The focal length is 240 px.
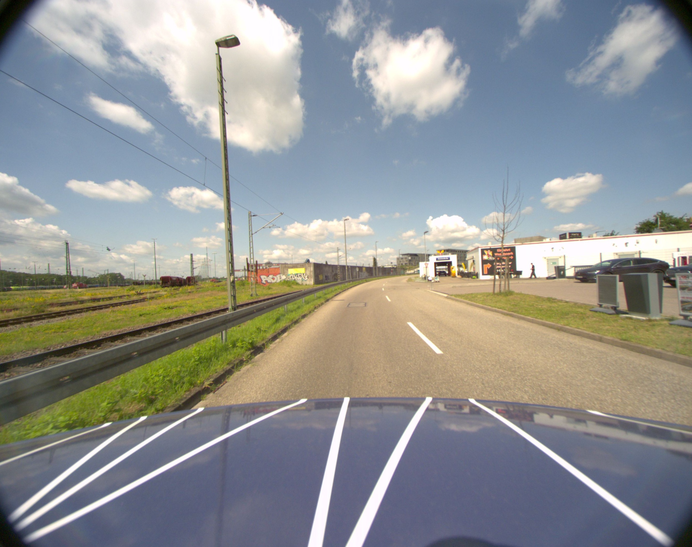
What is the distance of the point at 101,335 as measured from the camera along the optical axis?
875 cm

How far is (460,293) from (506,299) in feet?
20.2

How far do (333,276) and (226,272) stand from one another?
46499mm

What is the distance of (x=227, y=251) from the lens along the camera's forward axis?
871 cm

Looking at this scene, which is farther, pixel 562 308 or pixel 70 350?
pixel 562 308

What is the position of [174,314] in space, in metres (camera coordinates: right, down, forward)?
(-8.79, 1.95, 12.35)

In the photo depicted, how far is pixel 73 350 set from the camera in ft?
23.0

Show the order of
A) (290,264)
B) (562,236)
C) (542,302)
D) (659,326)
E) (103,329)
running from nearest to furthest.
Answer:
(659,326), (103,329), (542,302), (290,264), (562,236)

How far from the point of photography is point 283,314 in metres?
8.96

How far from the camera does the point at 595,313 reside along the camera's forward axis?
7500mm

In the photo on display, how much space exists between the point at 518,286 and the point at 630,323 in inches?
573

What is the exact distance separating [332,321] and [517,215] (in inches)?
365

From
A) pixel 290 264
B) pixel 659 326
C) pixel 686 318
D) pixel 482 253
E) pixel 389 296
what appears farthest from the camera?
pixel 290 264

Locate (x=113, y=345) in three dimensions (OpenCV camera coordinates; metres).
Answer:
(-7.15, 2.10, 7.42)

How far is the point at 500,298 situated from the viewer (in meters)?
12.0

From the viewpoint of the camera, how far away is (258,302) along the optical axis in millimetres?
17288

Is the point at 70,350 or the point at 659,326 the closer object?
the point at 659,326

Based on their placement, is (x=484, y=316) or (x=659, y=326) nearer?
(x=659, y=326)

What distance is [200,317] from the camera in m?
11.5

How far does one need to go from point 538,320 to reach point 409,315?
414 cm

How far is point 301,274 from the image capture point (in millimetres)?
43368

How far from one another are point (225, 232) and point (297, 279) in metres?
35.3

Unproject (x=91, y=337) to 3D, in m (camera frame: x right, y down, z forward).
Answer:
(-8.74, 2.09, 8.29)
